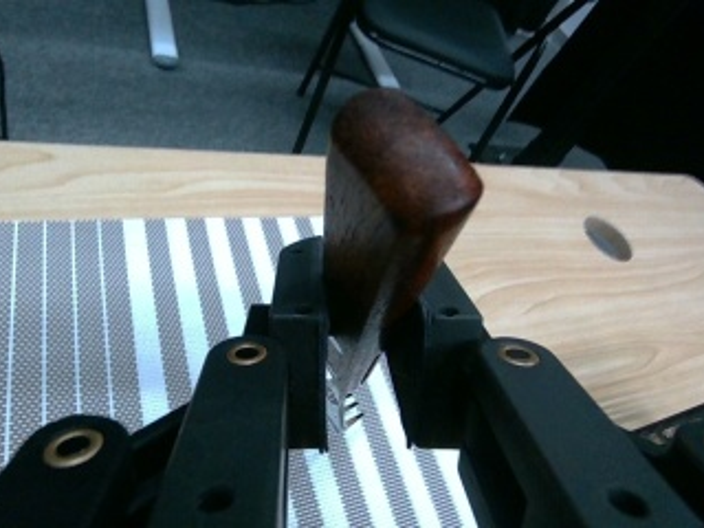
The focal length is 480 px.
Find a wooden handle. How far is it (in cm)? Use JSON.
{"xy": [401, 181], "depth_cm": 5.7}
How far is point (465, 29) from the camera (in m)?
1.037
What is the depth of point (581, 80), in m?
1.286
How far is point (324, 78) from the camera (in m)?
1.033
